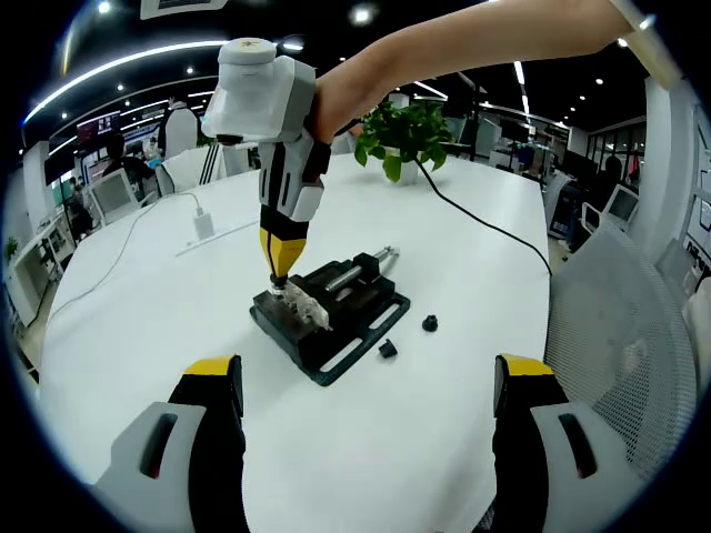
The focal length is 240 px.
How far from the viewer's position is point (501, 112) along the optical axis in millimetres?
4317

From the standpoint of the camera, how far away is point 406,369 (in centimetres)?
21.1

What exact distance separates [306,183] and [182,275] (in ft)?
1.02

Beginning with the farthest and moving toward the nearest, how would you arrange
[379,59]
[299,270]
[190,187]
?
1. [190,187]
2. [299,270]
3. [379,59]

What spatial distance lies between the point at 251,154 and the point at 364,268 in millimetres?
3609

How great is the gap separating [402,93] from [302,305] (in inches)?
260.29

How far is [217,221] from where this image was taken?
49.2 centimetres

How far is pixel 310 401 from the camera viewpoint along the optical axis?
17.7 centimetres

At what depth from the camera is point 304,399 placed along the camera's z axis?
0.18m

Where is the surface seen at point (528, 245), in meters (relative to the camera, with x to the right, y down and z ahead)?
(0.365, -0.032, 0.431)

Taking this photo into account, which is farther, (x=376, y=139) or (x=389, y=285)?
(x=376, y=139)

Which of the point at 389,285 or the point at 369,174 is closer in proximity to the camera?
the point at 389,285

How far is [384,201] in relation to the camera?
626 mm

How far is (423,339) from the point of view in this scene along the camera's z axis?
0.24 m

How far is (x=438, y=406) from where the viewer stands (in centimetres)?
17.5

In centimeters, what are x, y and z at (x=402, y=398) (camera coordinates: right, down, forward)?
(3.5, 12.4, 18.4)

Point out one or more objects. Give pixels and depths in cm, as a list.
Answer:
- vise (359, 323): 24.9 cm

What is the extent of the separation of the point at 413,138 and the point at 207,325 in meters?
0.73
